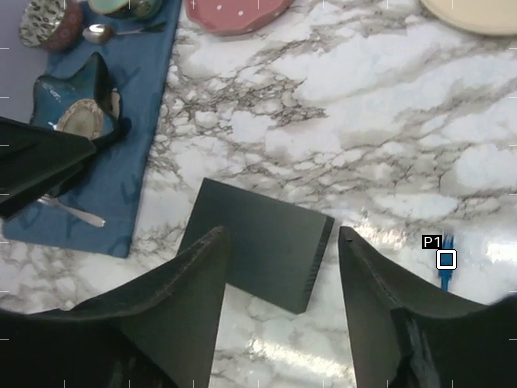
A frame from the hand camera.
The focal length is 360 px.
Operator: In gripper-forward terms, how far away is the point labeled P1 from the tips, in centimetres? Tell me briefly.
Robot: 7.0 centimeters more.
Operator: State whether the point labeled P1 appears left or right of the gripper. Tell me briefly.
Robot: That's right.
